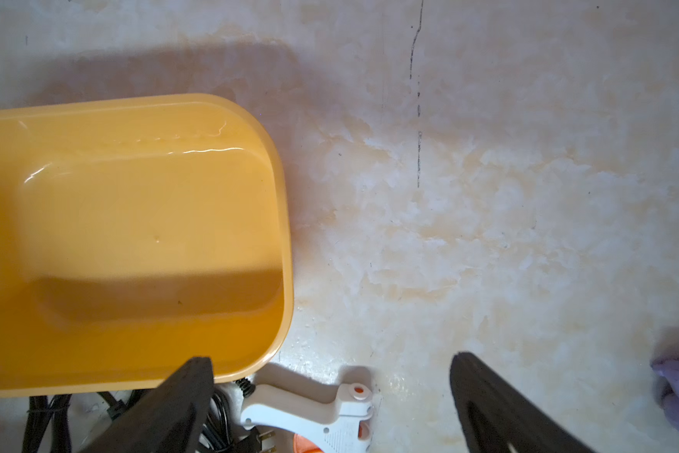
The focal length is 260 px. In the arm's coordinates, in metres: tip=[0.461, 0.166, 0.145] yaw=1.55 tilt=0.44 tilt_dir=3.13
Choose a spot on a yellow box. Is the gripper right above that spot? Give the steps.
Yellow box: pixel (124, 258)
Where the gripper would land: (329, 288)
Offset right in the picture: about -0.177 m
Offset up in the picture: about 0.024 m
Picture right, in the arm's axes = (cos(yaw), sin(yaw)) = (cos(1.55), sin(1.55)) = (0.021, 1.000)
Picture up, in the arm's axes = (-sin(yaw), cos(yaw)) = (-1.000, 0.021)
Move = offset right * picture right + offset up * picture up = -0.177 * (0.021, 1.000) + 0.024 * (-1.000, 0.021) = (-0.028, -0.176) m
Target = tip + move = (0.461, 0.166) + (-0.028, -0.176) = (0.433, -0.010) m
Distance to move = sqrt((-0.028)^2 + (-0.176)^2) = 0.178 m
Lined up (within 0.02 m)? 0.178 >= 0.02, so no
